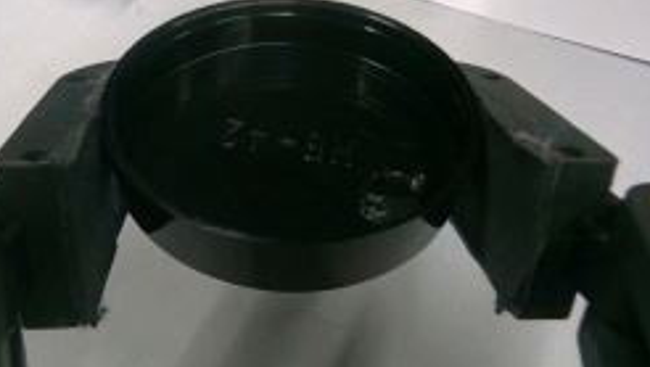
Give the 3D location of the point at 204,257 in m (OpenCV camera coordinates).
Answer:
(-0.014, 0.009, 0.067)

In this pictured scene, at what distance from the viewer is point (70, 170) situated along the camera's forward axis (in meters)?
0.064

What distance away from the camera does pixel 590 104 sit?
0.508 ft

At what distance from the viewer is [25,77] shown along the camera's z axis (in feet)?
0.503

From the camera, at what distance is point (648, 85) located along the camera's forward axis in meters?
0.158

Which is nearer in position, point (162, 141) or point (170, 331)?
point (162, 141)

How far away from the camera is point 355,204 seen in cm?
8.0

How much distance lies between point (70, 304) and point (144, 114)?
0.100 feet

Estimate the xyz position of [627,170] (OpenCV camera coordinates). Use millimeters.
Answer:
(71, -4, 146)

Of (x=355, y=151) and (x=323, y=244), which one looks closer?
(x=323, y=244)

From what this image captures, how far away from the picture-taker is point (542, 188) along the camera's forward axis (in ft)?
0.230

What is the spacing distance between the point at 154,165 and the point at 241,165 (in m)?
0.013

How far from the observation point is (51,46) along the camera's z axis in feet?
0.522

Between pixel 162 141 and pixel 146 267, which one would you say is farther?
pixel 146 267

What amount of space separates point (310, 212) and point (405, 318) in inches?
2.29

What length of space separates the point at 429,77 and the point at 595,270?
35 mm

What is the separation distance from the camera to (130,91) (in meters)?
0.082

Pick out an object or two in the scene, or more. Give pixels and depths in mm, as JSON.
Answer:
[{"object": "shallow black round cap", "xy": [289, 157], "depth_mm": 84}]
